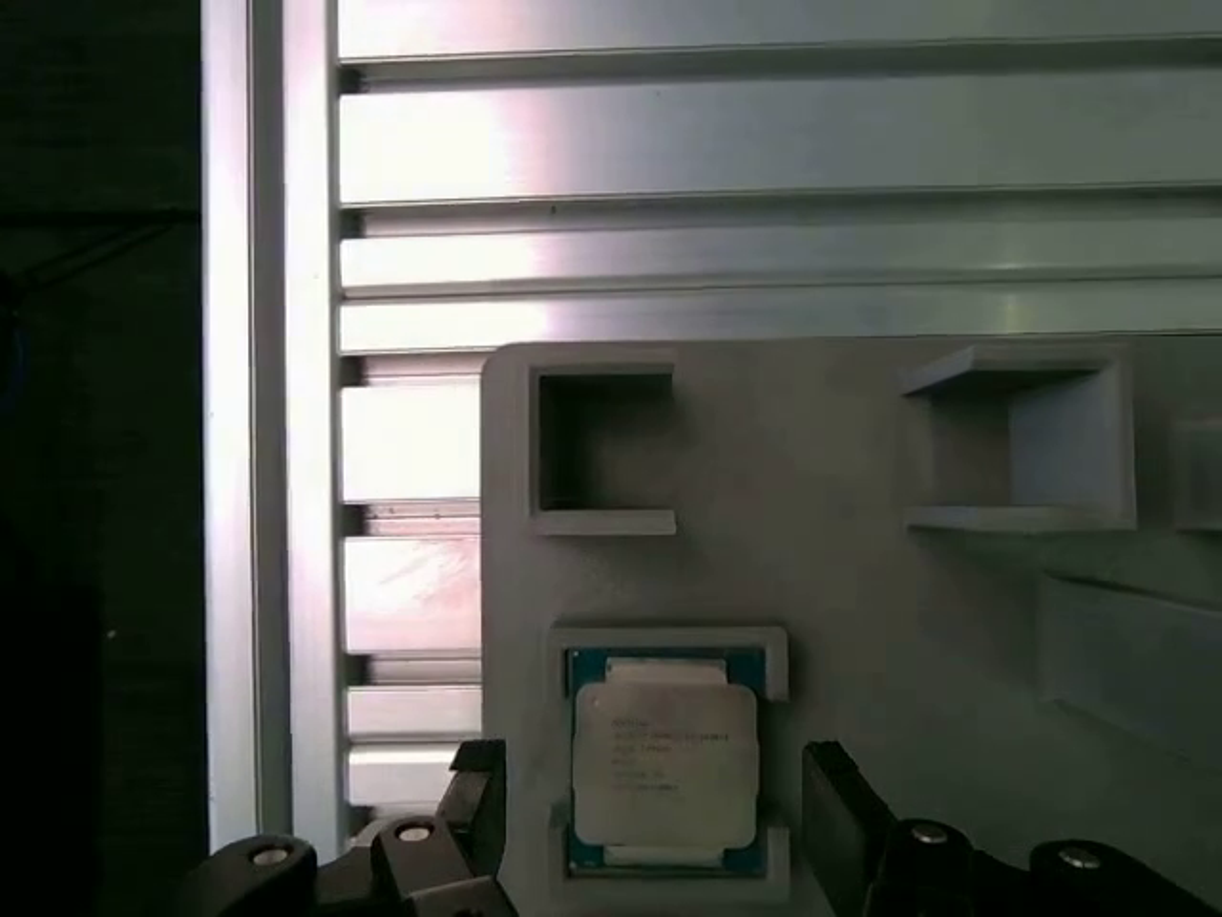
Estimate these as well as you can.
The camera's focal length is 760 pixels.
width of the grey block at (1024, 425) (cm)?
about 5.0 cm
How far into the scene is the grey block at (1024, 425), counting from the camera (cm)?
about 18.4 cm
